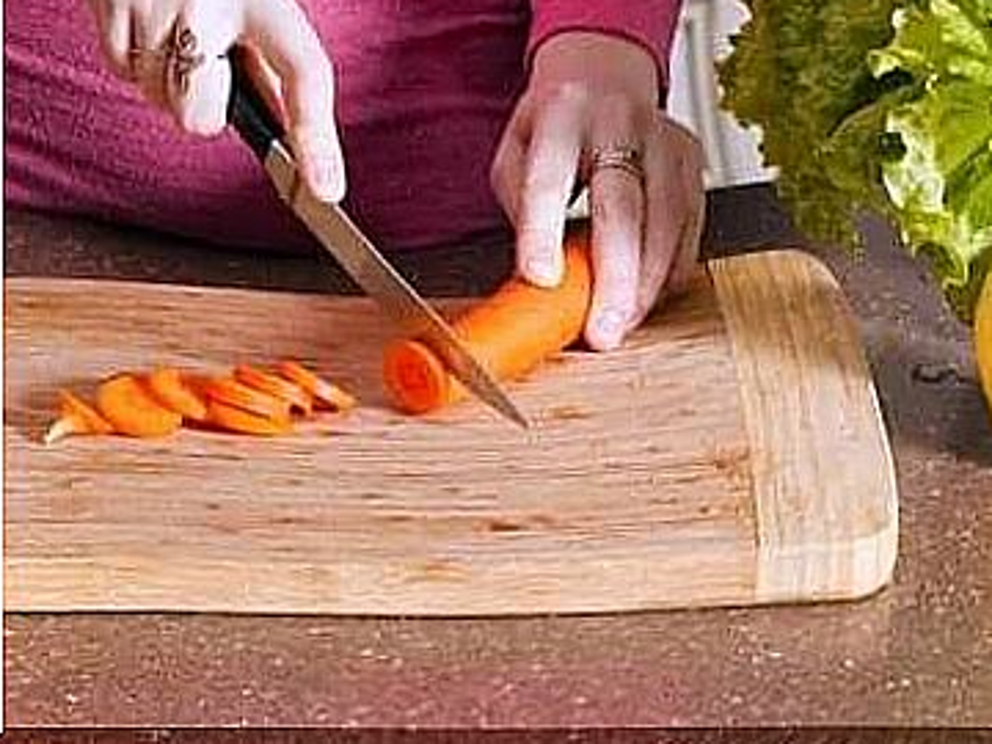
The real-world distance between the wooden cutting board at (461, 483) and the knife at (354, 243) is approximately 0.12 m.
